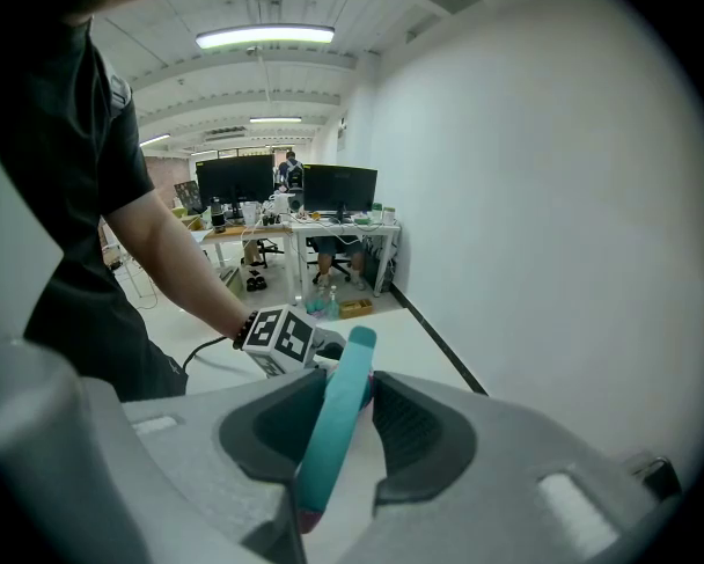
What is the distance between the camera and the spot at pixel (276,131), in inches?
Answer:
Maybe 150.4 in.
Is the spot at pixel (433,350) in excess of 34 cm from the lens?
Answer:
yes
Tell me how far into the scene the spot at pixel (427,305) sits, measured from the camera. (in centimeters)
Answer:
The depth is 143.4 cm.
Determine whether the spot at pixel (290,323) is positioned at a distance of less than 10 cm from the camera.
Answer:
no
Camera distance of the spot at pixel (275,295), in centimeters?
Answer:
I'd estimate 177.6 cm.
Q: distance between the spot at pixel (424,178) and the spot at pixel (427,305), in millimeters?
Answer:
Straight line: 1054 mm.
